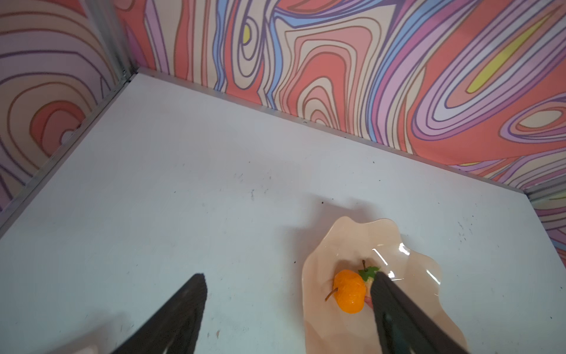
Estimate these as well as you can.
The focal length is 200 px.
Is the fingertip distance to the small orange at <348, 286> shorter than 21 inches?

Yes.

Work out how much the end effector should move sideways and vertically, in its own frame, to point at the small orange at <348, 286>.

3.8 inches to the right, then 7.2 inches down.

